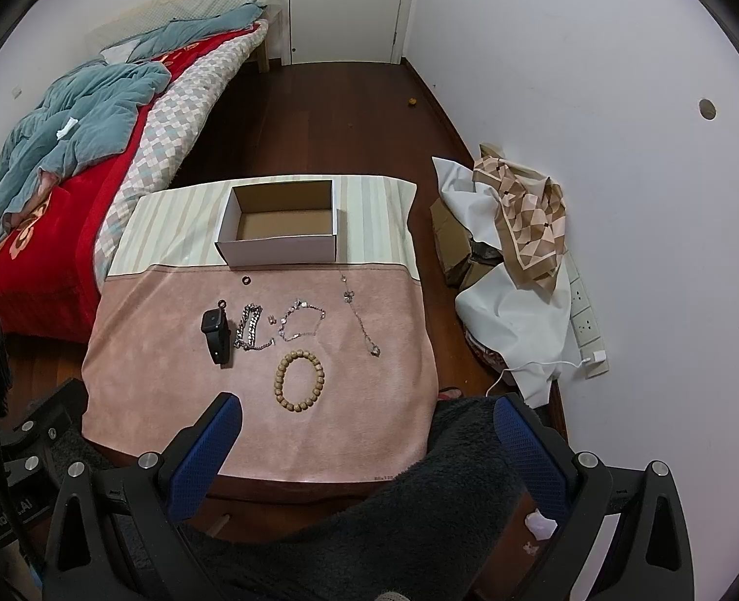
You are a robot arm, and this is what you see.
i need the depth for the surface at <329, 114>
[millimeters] The surface at <329, 114> sits about 1407 mm away.
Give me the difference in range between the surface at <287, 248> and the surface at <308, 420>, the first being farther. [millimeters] Just about 61 mm.
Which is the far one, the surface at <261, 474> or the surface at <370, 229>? My answer is the surface at <370, 229>.
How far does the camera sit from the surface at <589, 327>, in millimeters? The camera is 655 mm from the surface at <589, 327>.
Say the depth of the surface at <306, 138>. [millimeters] Approximately 1292 mm.
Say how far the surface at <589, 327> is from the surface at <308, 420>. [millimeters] Roughly 743 mm in a straight line.
